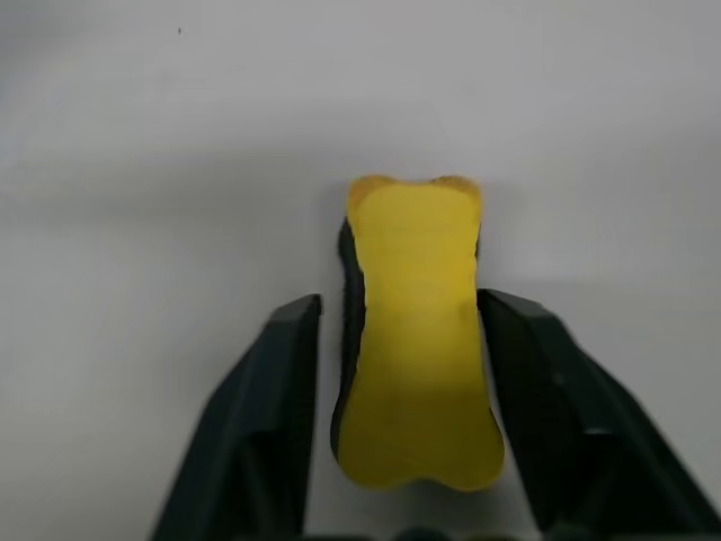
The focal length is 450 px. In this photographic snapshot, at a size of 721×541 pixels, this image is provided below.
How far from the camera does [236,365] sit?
0.075 metres

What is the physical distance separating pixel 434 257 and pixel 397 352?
24 millimetres

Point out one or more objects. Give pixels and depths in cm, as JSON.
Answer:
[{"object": "eraser", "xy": [416, 339], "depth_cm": 9.2}]

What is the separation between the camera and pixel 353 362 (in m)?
0.094

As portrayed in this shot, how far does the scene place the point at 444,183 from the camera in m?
0.112

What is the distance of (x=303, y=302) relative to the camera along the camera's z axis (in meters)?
0.100

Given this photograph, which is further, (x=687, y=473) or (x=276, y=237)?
(x=276, y=237)

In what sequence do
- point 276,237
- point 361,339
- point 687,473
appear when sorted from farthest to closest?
point 276,237
point 361,339
point 687,473

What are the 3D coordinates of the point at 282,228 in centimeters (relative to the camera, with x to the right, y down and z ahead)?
(-2.1, -1.2, 13.1)

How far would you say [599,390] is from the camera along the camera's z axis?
69 mm

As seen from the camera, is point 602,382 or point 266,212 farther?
point 266,212

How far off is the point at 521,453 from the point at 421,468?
0.063ft

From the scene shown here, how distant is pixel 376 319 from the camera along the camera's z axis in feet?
0.310

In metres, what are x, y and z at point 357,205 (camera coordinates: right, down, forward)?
(0.001, -0.016, 0.109)

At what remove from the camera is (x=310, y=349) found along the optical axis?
9.3 centimetres

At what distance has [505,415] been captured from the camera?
0.303 feet
